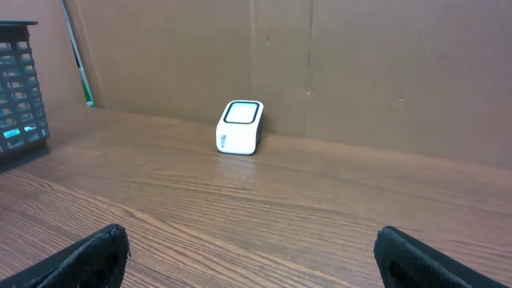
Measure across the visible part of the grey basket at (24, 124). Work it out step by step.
Actual size: about 25.5 cm
Opposite edges: (24, 21), (24, 148)
Apparent size = 148 - 21 = 127 px
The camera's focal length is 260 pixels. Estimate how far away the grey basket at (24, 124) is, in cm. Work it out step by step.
Depth = focal length * actual size / apparent size = 260 * 25.5 / 127 = 52.2 cm
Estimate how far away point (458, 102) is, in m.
0.494
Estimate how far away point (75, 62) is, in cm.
92.6
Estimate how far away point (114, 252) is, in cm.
8.6
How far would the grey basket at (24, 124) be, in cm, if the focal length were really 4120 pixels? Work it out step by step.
Depth = focal length * actual size / apparent size = 4120 * 25.5 / 127 = 827.2 cm
